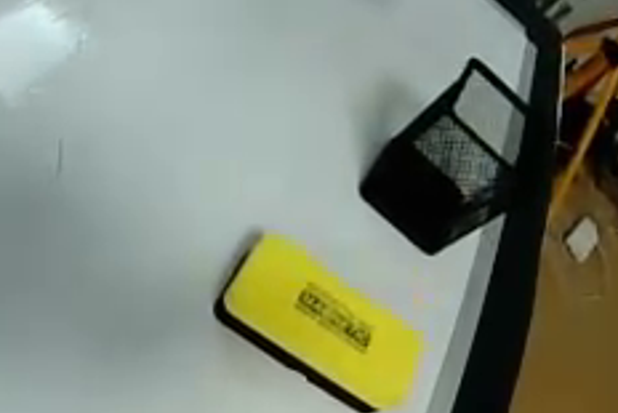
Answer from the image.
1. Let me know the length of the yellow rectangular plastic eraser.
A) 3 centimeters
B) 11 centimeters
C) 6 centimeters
B) 11 centimeters
